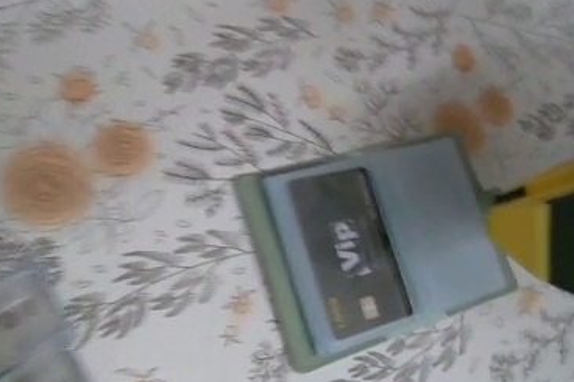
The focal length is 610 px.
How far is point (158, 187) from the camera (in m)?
0.306
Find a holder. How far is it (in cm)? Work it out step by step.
Location: (443, 231)
Edges: (346, 154), (406, 334)
Apparent size = √((406 - 346)² + (334 - 154)²) = 190 px
True size ≈ 10.5 cm
Distance = focal length × true size / apparent size = 610 × 10.5 / 190 = 33.7 cm
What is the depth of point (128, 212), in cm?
29.7
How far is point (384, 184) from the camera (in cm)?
34.6
